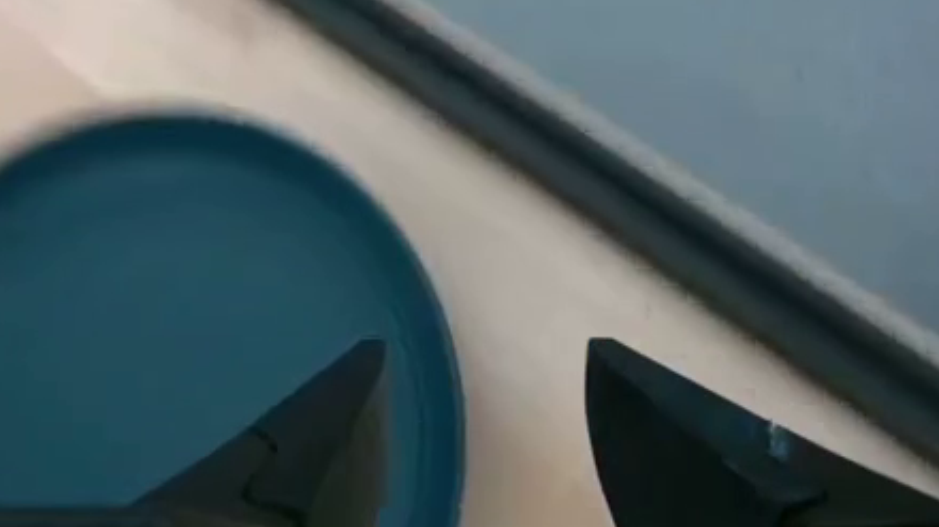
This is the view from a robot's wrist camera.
how far left or right do the fingers have to go to be in line with the small translucent teal plate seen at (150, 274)
Use centimeters. Answer: 9.0cm left
How far in front of the tool tip does the small translucent teal plate sit along the approach axis, ignoring sideways offset in centimeters? Answer: 9.2cm
